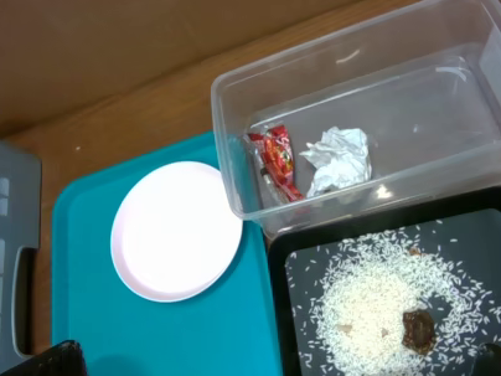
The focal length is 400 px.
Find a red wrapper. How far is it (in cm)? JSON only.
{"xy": [273, 143], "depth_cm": 51.4}
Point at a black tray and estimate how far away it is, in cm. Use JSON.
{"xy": [499, 247], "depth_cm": 41.9}
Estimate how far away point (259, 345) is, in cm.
45.7
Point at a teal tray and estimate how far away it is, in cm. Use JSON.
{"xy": [185, 354], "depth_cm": 47.8}
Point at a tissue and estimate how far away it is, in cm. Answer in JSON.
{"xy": [336, 155], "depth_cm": 45.0}
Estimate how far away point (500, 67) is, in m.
0.418
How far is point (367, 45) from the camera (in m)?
0.475
